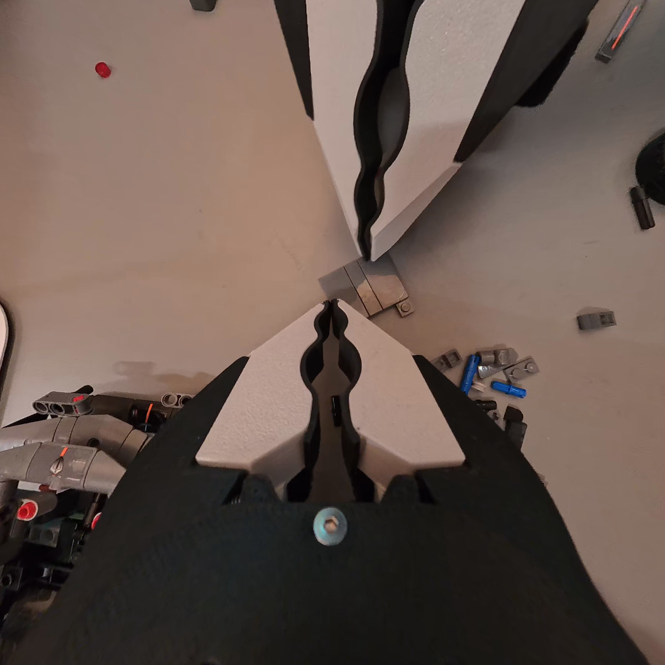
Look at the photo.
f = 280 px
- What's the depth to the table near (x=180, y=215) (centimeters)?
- 17 centimeters
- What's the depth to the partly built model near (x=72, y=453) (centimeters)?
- 11 centimeters
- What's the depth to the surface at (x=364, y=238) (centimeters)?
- 13 centimeters
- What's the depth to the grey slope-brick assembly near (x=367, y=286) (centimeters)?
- 16 centimeters
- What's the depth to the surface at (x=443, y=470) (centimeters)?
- 6 centimeters
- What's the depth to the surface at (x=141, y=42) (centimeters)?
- 18 centimeters
